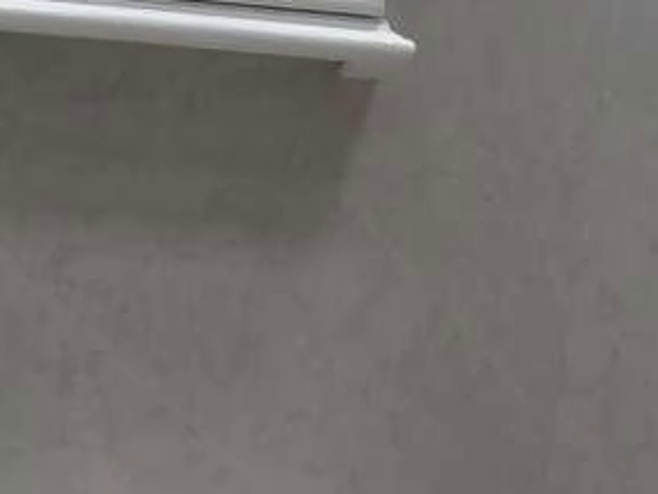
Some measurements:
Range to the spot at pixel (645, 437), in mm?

The z-distance from the camera to the spot at pixel (645, 437) is 702 mm.

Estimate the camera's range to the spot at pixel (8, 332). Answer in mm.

From the lens, the spot at pixel (8, 332) is about 642 mm away.

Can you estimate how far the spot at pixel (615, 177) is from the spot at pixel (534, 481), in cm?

Measured in 3D, the distance from the spot at pixel (534, 481) to the spot at pixel (615, 177) is 23.8 cm.

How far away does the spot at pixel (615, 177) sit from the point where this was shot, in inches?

From the lens, the spot at pixel (615, 177) is about 26.8 in away.

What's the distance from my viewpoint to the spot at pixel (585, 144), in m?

The estimated depth of the spot at pixel (585, 144) from the camera is 0.676 m.

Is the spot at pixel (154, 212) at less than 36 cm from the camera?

no

